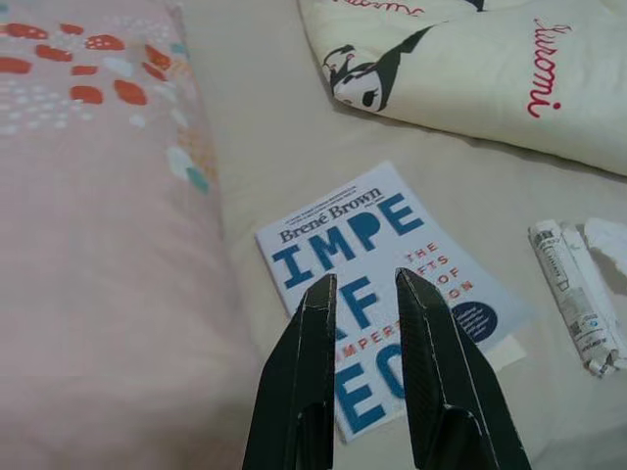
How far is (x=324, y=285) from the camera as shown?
4.03 inches

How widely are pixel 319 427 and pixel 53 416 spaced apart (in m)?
0.161

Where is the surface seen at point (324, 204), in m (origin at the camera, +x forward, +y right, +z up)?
(0.358, 0.005, 0.027)

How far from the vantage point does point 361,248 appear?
0.326m

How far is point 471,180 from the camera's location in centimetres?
42.4

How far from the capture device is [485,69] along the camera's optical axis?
42.1 cm

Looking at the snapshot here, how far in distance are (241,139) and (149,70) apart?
12.4 centimetres

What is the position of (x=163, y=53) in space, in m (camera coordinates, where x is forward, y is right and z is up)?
(0.397, -0.156, 0.180)

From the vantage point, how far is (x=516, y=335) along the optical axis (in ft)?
1.003

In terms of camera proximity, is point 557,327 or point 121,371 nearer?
point 121,371

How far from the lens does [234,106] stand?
19.31 inches

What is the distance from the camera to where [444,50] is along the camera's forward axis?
1.416ft

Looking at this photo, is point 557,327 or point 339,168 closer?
point 557,327

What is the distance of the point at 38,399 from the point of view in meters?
0.172

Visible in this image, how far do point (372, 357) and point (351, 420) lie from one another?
0.138 ft

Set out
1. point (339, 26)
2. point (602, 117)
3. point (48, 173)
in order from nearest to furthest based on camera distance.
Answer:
point (48, 173) → point (602, 117) → point (339, 26)

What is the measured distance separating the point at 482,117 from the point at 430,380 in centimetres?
42.1

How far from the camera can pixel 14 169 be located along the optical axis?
223mm

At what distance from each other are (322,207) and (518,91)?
9.58 inches

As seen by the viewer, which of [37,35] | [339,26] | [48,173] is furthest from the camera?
[339,26]

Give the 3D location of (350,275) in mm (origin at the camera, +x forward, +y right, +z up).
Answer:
(312, 24, -32)

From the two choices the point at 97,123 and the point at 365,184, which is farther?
the point at 365,184

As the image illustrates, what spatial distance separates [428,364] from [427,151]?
16.05 inches
